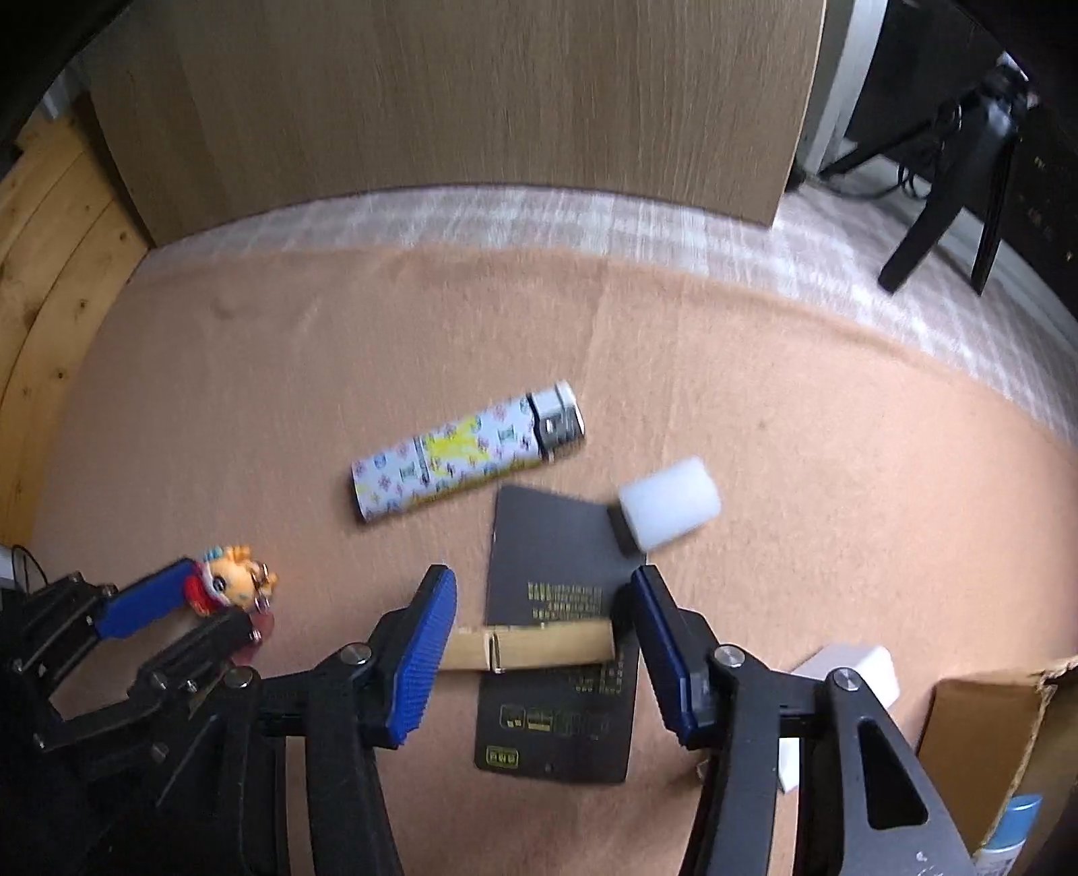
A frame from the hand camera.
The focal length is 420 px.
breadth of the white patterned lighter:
23 mm
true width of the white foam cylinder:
22 mm
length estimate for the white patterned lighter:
83 mm
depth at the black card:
132 mm
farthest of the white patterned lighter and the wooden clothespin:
The white patterned lighter
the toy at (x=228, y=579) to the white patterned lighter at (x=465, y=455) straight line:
106 mm
